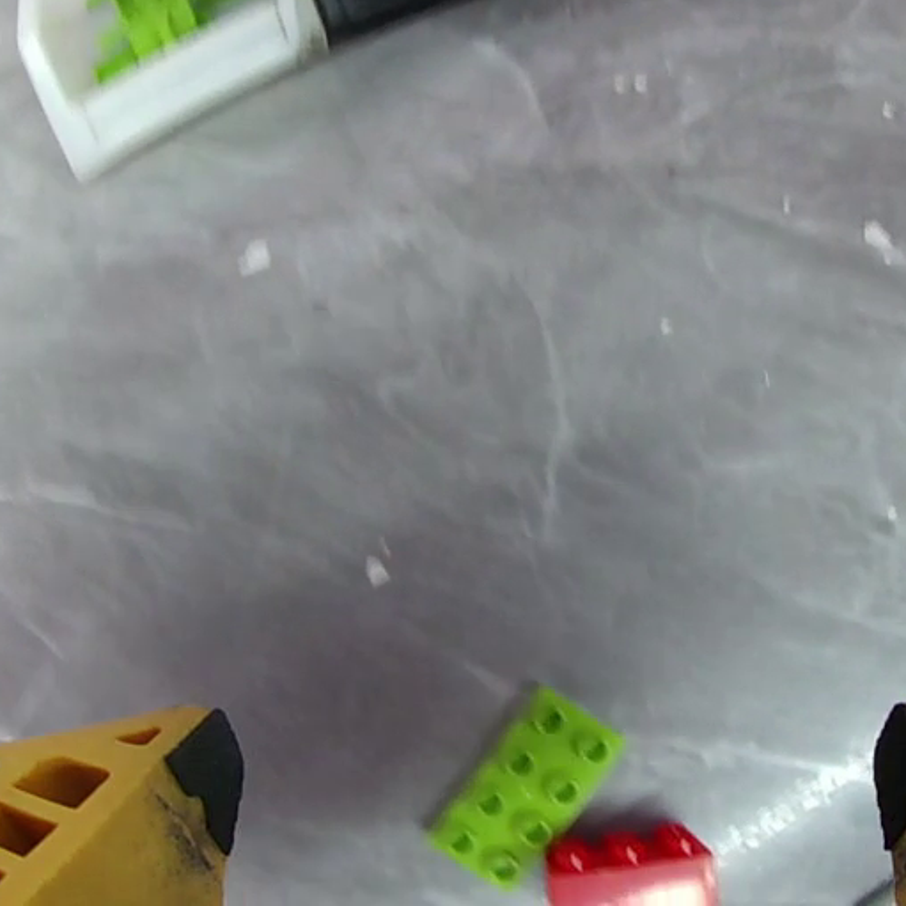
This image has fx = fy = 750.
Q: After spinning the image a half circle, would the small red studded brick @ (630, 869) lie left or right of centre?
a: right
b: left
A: b
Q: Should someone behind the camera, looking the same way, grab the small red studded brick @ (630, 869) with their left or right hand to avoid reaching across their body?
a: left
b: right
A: b
